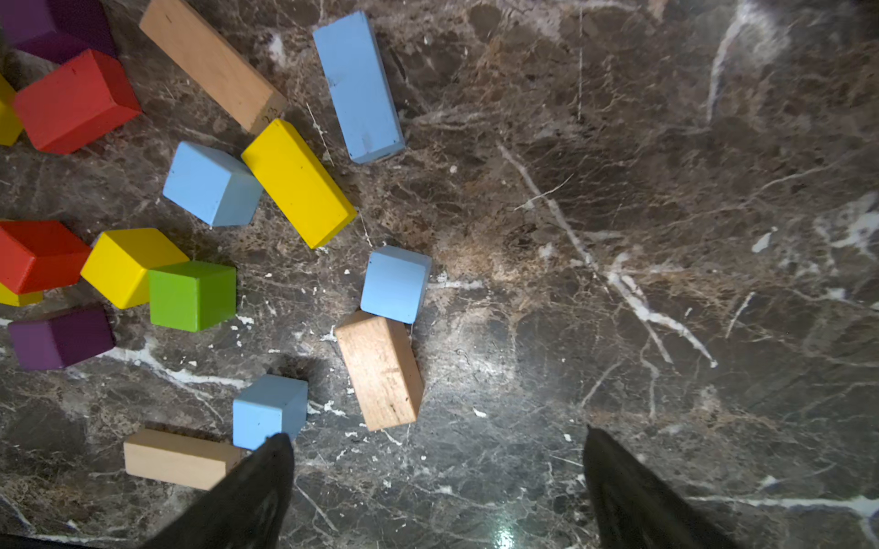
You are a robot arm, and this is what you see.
Q1. fingertips to the yellow brick @ (294, 178), forward component along the approach axis only?
A: 0.107 meters
B: 0.057 meters
A1. A: 0.107 meters

Q2. Is the light blue cube @ (346, 39) left or right of the gripper, and by how much?
A: right 0.047 meters
B: left 0.047 meters
A2. B: left 0.047 meters

Q3. left or right for the yellow brick @ (294, 178)
A: left
B: right
A3. A: left

Q4. how far in front of the tool tip is the light blue cube @ (346, 39), along the approach
A: 0.056 meters
B: 0.122 meters
A4. B: 0.122 meters

